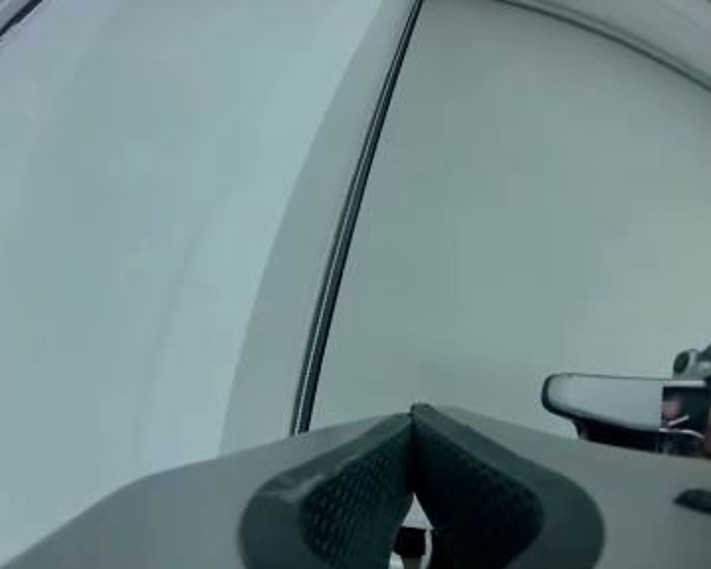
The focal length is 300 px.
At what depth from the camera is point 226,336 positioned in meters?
0.284

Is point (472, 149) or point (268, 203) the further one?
point (472, 149)

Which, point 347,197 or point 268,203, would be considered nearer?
point 268,203

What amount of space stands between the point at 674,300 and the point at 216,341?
79.9cm

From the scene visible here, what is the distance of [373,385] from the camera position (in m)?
0.456

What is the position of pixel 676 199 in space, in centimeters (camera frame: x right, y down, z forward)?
(77.8, -20.3, 46.4)

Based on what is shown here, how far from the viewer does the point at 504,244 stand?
19.21 inches

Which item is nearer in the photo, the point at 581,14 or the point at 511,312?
the point at 511,312

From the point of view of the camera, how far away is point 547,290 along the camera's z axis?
45.7cm

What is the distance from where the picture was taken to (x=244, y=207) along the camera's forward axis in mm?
320

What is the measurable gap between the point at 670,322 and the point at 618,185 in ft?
1.060

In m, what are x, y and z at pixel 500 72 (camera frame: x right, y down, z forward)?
(0.357, -0.549, 0.603)

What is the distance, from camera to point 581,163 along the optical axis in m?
0.514

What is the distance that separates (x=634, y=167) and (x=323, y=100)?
2.376 feet

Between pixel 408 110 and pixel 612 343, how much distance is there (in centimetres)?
63.4

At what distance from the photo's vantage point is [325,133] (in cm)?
37.3

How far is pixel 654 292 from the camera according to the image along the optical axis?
424mm
